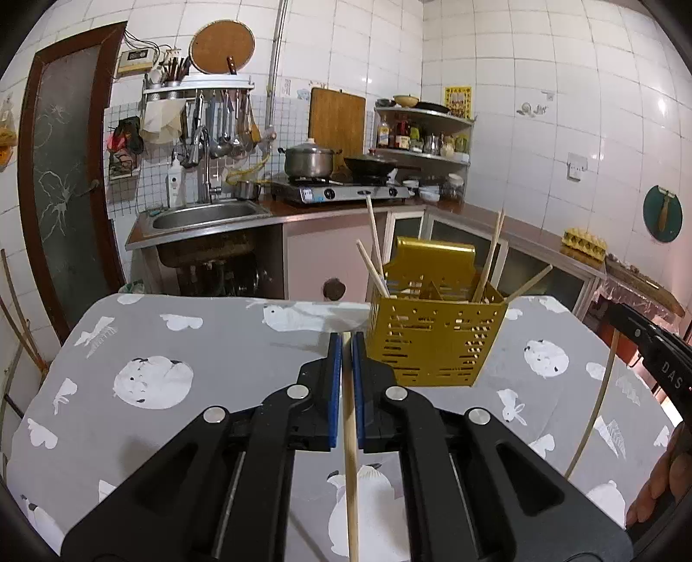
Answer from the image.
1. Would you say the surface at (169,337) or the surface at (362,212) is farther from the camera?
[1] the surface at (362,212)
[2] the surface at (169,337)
1
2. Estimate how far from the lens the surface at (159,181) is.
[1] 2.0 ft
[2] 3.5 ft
2
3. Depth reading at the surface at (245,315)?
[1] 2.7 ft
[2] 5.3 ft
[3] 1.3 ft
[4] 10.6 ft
3
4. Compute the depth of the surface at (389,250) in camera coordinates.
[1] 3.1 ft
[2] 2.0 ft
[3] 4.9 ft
3
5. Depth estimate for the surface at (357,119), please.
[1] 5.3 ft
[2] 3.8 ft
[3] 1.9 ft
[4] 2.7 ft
1
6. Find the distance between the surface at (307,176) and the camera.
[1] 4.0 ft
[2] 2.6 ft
1
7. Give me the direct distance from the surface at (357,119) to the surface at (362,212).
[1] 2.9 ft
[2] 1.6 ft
1
